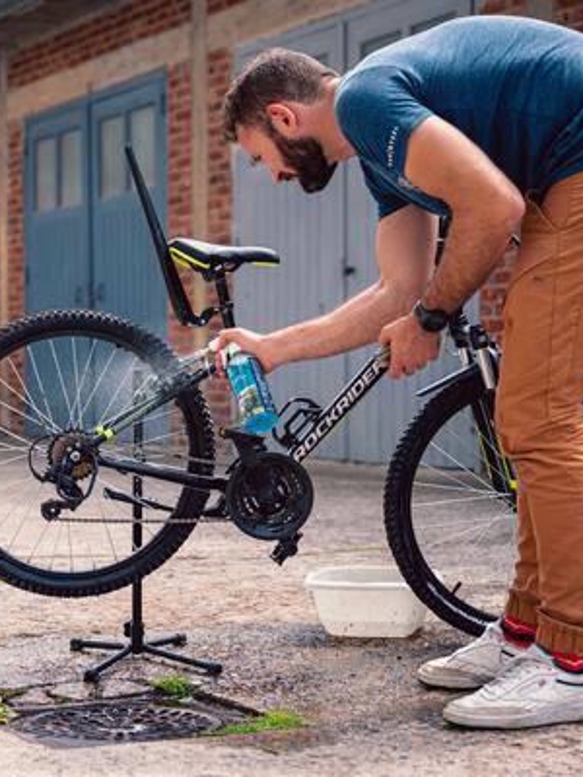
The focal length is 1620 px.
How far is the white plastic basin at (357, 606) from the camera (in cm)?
413.3
